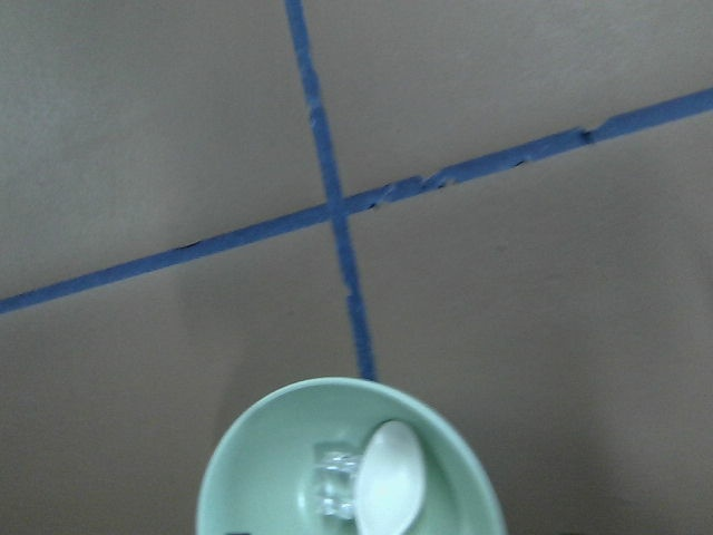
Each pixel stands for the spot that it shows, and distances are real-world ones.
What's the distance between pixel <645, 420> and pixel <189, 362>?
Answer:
23.8 cm
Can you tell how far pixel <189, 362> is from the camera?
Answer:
30.2 cm
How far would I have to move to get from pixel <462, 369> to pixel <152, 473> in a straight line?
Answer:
19.6 cm
